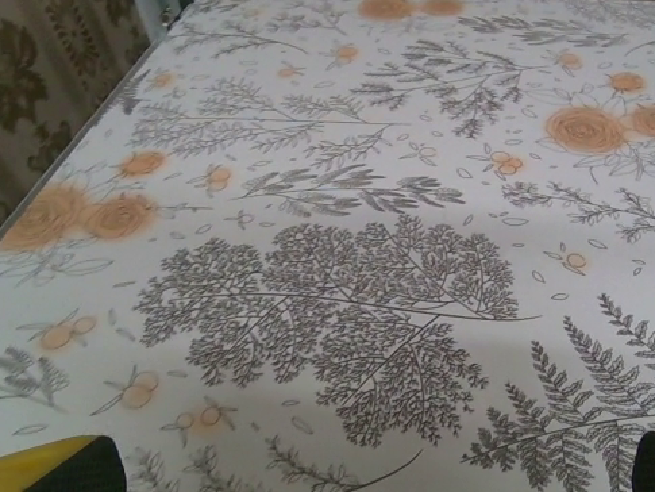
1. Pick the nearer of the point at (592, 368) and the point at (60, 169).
the point at (592, 368)
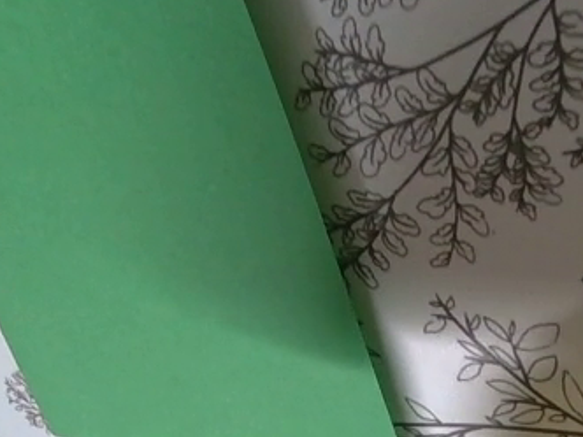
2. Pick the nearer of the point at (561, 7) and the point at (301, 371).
the point at (561, 7)
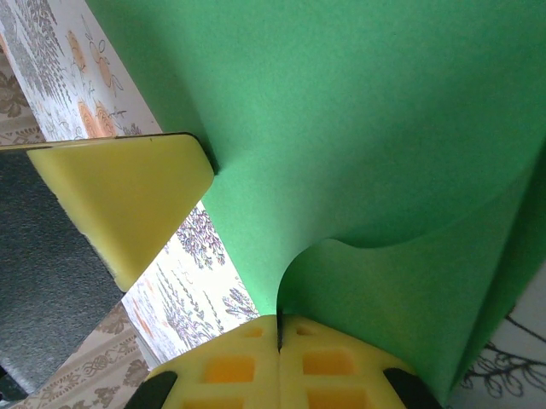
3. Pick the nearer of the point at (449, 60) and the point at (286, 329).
the point at (449, 60)
